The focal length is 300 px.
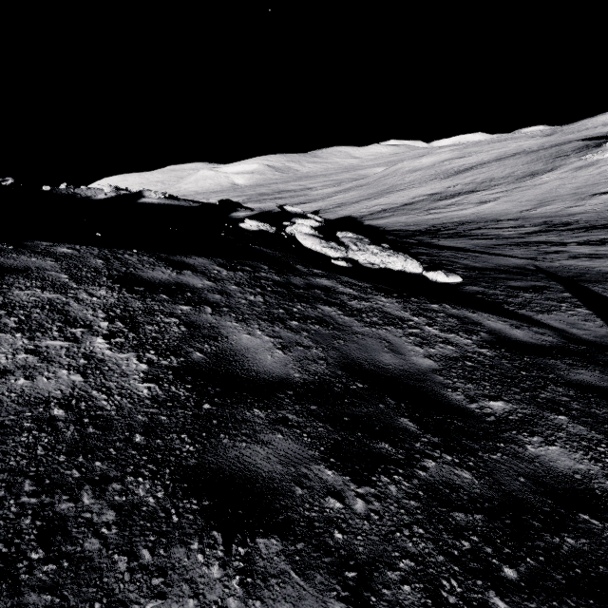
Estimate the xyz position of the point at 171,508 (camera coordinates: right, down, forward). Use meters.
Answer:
(-0.73, 1.13, 1.68)

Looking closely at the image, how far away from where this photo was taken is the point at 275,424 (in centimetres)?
242

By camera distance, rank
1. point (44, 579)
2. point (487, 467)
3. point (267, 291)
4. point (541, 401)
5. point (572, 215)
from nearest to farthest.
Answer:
point (44, 579)
point (487, 467)
point (541, 401)
point (267, 291)
point (572, 215)

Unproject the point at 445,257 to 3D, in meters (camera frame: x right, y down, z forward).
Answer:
(5.01, -1.64, 10.80)

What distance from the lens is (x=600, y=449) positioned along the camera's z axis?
2654mm

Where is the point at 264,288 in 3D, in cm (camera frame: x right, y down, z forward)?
(-65, -26, 499)

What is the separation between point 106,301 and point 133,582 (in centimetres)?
299

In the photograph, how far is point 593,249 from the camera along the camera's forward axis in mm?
12078

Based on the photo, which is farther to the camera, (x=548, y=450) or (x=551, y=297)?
(x=551, y=297)

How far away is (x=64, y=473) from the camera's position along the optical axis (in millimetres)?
1764

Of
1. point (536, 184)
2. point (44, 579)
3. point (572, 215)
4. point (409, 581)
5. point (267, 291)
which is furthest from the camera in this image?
point (536, 184)

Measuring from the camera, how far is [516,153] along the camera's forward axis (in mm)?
48375

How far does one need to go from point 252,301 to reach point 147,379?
2.01 m

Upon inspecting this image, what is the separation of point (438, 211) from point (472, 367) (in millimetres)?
29214

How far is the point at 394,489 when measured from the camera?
6.66ft

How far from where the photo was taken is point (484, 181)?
116 feet

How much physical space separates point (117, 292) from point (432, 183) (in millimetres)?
49510

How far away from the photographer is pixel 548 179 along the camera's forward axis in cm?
2791

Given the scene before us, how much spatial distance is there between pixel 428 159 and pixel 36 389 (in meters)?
83.1

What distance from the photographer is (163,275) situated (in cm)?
457

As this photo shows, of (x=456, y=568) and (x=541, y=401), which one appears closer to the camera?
(x=456, y=568)

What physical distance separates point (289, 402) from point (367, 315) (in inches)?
98.9

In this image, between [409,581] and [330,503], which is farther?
[330,503]
